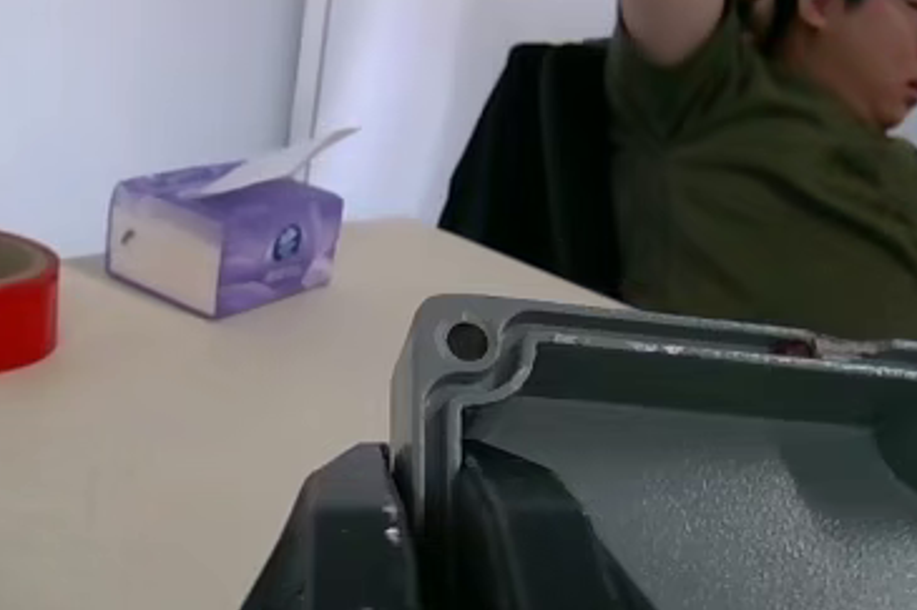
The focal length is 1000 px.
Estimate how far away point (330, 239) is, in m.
0.674
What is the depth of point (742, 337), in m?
0.104
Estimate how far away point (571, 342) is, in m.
0.100
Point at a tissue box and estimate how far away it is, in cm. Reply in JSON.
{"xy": [234, 249], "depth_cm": 59.0}
